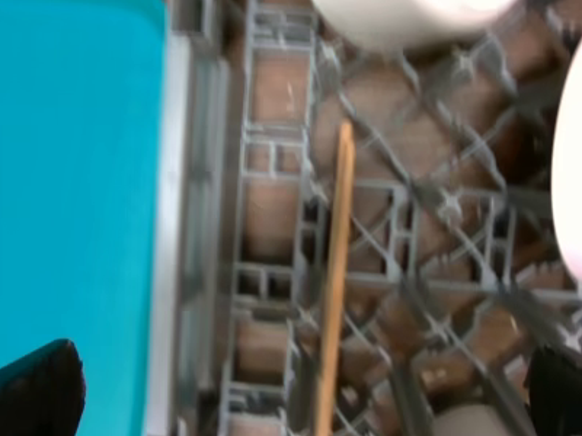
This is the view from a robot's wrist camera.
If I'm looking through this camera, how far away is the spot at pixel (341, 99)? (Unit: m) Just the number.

0.27

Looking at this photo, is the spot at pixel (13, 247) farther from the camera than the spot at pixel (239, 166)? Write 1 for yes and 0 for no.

1

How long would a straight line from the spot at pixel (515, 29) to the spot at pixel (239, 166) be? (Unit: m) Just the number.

0.17

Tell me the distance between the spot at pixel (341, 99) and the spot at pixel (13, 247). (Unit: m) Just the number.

0.22

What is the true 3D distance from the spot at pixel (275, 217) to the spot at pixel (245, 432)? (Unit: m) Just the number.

0.14

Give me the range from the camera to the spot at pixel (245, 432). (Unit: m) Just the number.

0.30

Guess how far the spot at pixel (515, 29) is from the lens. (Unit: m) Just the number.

0.25

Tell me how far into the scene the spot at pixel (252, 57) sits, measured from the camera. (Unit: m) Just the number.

0.27

